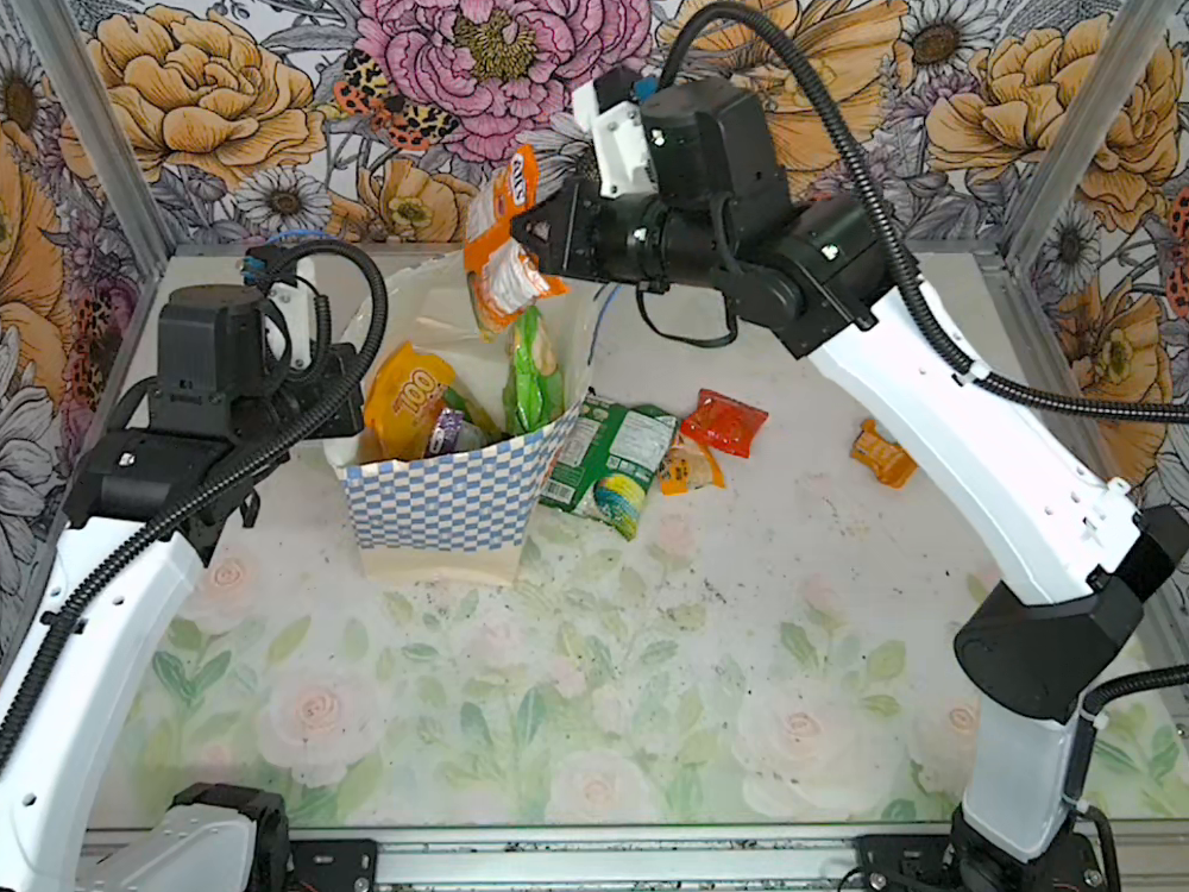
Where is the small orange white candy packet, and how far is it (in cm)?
(690, 465), 99.1 cm
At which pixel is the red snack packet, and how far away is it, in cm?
(727, 425), 101.2 cm
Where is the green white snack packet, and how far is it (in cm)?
(605, 459), 98.5 cm
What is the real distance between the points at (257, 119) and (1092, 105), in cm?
100.5
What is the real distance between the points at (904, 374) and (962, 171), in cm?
82.9
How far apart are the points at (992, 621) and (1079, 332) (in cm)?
79.5
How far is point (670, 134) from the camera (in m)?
0.511
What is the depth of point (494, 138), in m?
1.130
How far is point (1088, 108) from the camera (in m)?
1.083
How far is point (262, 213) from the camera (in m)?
1.225
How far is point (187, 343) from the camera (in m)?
0.537
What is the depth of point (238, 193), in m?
1.194
